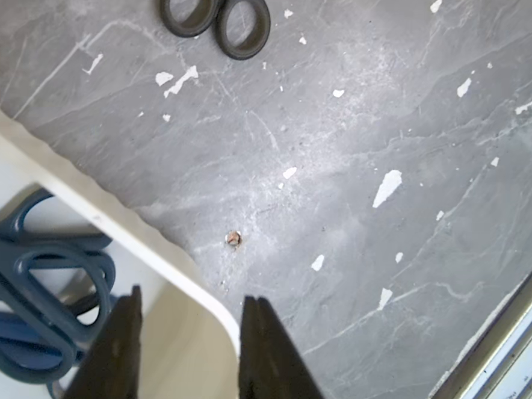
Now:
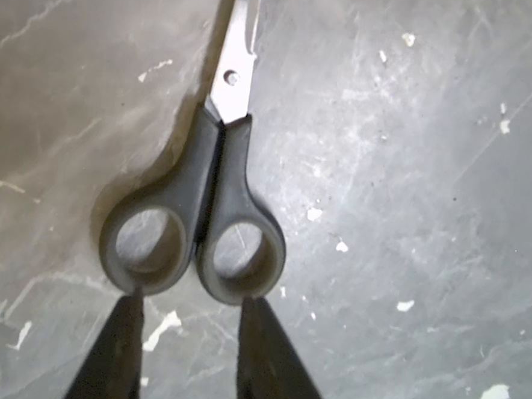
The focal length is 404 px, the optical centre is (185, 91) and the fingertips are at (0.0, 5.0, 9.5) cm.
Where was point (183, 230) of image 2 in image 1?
out of view
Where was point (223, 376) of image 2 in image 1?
[219, 124]
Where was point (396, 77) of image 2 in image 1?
out of view
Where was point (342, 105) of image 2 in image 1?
out of view
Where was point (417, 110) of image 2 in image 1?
out of view
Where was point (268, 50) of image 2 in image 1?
out of view
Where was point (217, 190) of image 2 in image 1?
out of view
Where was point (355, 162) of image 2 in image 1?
out of view
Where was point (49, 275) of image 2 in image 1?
[121, 21]
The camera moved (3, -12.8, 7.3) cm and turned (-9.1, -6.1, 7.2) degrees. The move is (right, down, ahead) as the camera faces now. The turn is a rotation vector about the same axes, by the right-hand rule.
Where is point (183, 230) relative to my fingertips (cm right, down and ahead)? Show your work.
Same point in image 1: out of view, so can't triangulate
Depth ≈ 13.6 cm
Right of the camera ≈ -0.1 cm
Down from the camera ≈ 4.4 cm
Offset = (right, down, depth) - fingertips = (-0.1, 4.4, 13.6) - (0.0, 5.0, 9.5) = (-0.1, -0.6, 4.1) cm
Between the fingers? no
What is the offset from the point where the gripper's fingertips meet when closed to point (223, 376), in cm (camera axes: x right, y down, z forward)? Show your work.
Same point in image 1: (219, 124)
Lens distortion: small
Corrected for the turn = (219, 124) rotated by (9.1, 6.1, -7.2) degrees = (263, 52)
Disparity in y = 52 - 376 = -324 px
Pixels from centre = 52 - 91 = -39 px
Depth = (focal length * move down - pixels from centre * move ahead) / disparity = (404 * (-12.8) - (-39) * 7.3) / (-324) = (-5171.2 - (-284.7)) / (-324) = -4886.5 / (-324) = 15.1 cm
Right of the camera ≈ 1.4 cm
Down from the camera ≈ 10.0 cm
Offset = (right, down, depth) - fingertips = (1.4, 10.0, 15.1) - (0.0, 5.0, 9.5) = (1.4, 5.0, 5.6) cm
Between the fingers? no
